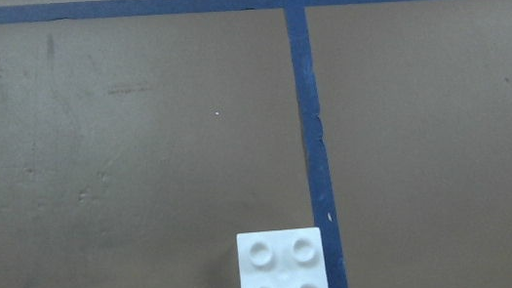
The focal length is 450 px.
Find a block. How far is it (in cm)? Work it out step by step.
Location: (280, 262)
Endpoints: (240, 278), (325, 271)
Apparent size = √((325 − 240)² + (278 − 271)²) = 85 px
Physical size ≈ 3.1 cm
Distance from the camera = focal length × physical size / apparent size = 450 × 3.1 / 85 = 16.4 cm
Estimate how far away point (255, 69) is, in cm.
21.5
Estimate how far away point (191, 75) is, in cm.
21.4
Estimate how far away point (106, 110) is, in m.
0.208
